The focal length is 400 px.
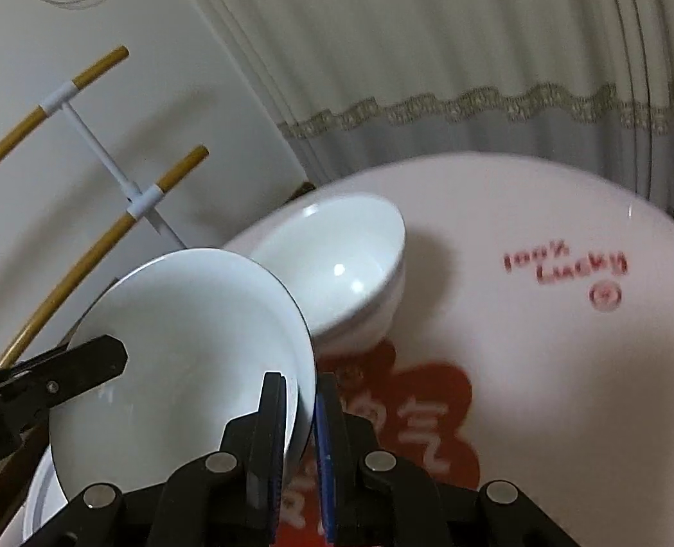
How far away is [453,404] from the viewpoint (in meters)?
0.19

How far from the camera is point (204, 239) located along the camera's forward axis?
1.49 meters

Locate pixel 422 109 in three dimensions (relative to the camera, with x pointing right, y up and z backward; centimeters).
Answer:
(26.1, 48.3, -108.5)

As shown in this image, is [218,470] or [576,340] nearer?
[218,470]

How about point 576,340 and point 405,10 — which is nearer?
point 576,340

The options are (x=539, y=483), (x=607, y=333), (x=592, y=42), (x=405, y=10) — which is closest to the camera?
(x=539, y=483)

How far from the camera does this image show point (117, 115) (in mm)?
1129

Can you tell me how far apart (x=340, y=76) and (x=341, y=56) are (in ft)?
0.25

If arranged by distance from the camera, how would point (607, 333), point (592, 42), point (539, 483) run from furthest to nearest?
point (592, 42)
point (607, 333)
point (539, 483)

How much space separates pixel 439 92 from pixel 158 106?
954mm

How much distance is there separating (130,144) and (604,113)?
1439 millimetres

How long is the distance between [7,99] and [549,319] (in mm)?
1472

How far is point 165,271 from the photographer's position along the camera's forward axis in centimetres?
14.5

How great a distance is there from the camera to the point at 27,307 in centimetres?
97.8

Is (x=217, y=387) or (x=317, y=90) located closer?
(x=217, y=387)

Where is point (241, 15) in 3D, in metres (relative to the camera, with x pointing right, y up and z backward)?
(-0.300, 0.891, -1.119)

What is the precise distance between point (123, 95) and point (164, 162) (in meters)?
0.29

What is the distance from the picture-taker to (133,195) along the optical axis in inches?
41.03

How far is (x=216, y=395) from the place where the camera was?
6.09 inches

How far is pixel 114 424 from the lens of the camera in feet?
0.45

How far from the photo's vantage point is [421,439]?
0.618 feet

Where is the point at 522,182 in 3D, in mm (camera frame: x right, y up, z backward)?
(149, 72, -285)

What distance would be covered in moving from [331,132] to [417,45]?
0.51m
